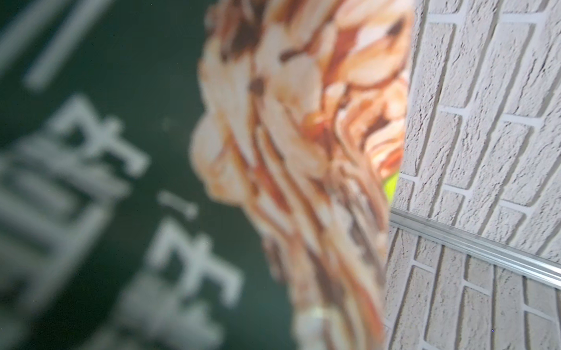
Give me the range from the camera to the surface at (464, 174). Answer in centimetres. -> The surface at (464, 174) sits about 54.4 cm away.
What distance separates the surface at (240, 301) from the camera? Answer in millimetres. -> Approximately 61 mm.
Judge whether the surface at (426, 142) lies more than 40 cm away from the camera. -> Yes
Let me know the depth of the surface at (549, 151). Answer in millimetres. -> The depth is 463 mm.
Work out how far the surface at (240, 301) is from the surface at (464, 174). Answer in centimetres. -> 60.2 cm
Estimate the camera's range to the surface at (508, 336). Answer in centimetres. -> It's about 51.4 cm away.
